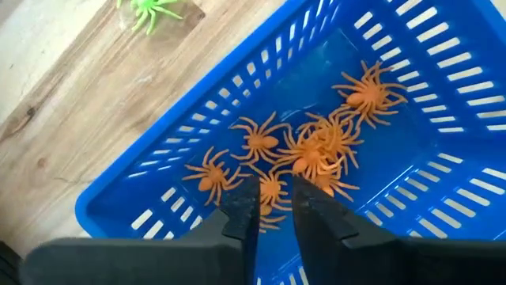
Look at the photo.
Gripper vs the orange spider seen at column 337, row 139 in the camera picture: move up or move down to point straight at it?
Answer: up
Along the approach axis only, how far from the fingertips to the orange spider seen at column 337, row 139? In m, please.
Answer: 0.031
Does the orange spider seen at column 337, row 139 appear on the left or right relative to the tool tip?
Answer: right
